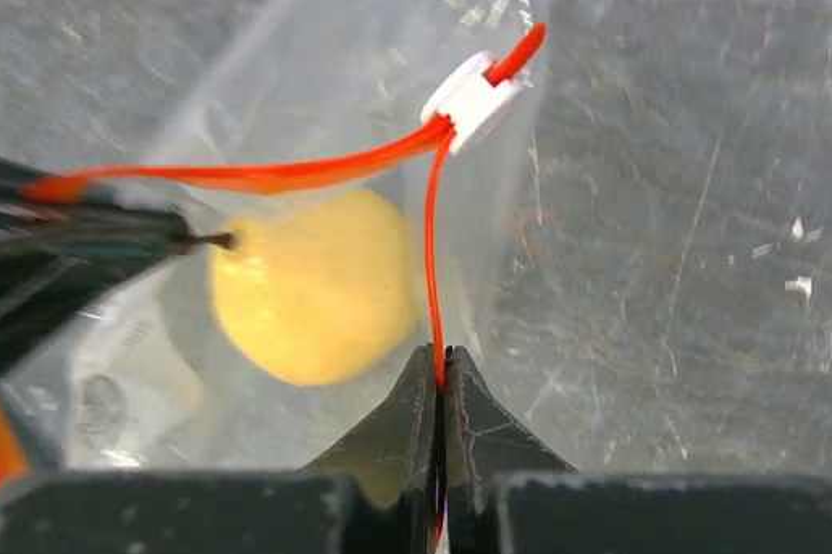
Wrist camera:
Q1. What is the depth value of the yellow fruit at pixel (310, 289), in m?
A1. 0.21 m

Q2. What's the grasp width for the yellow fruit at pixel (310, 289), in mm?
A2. 70 mm

